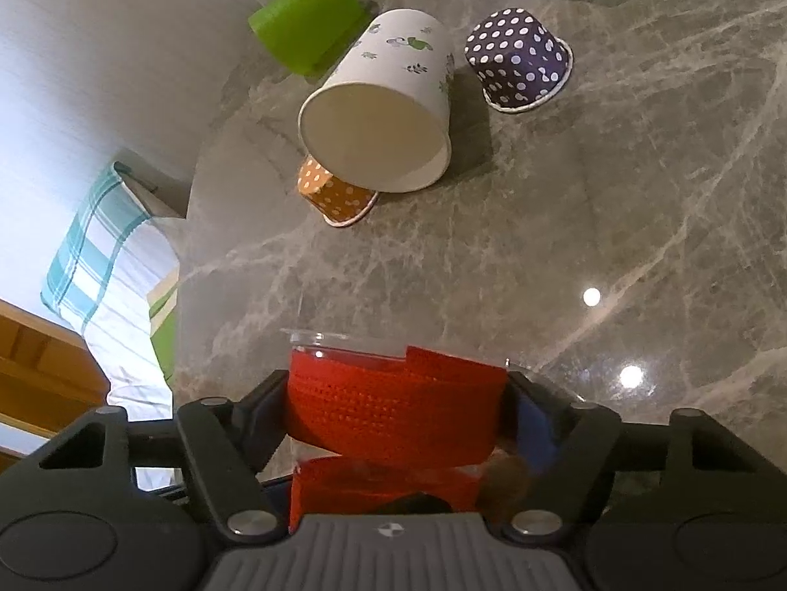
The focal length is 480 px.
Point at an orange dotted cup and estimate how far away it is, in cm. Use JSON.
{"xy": [344, 203], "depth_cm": 25.9}
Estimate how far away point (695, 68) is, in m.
0.158
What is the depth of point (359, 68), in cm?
19.7
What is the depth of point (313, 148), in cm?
23.1
